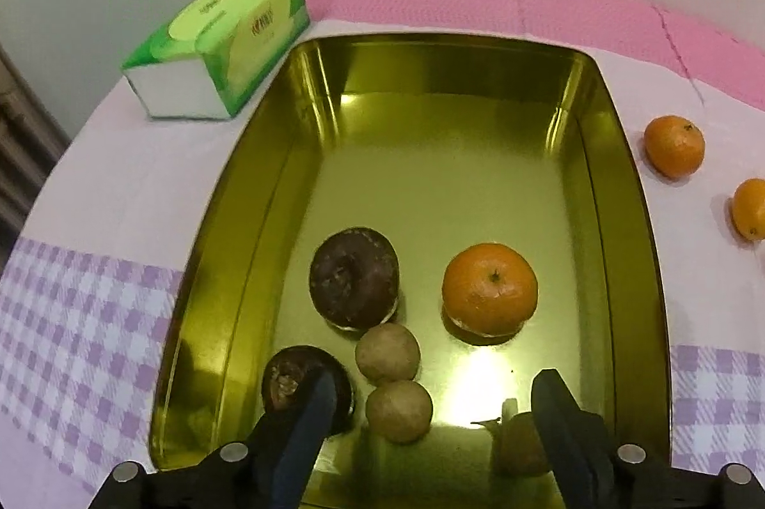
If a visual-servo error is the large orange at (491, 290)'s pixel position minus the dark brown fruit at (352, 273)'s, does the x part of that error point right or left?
right

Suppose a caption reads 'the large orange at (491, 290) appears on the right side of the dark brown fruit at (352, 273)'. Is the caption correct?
yes

